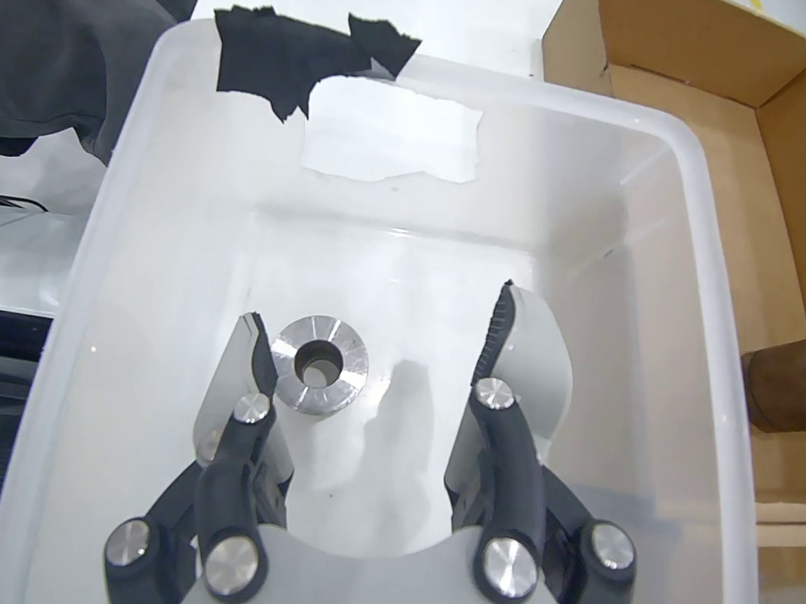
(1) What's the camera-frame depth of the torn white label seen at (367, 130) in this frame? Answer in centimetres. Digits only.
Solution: 15.0
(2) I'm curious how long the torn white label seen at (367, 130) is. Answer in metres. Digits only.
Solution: 0.070
